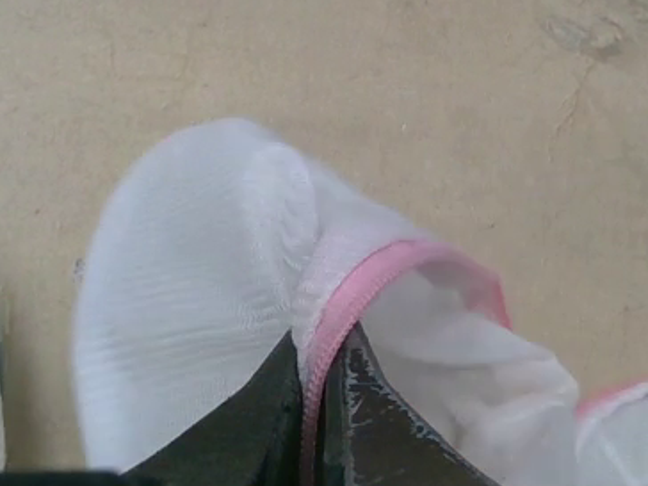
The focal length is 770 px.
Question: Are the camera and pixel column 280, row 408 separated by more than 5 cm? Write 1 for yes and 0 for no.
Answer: 1

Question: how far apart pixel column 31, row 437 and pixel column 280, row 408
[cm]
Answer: Around 17.6 cm

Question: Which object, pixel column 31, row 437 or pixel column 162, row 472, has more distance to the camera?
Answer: Pixel column 31, row 437

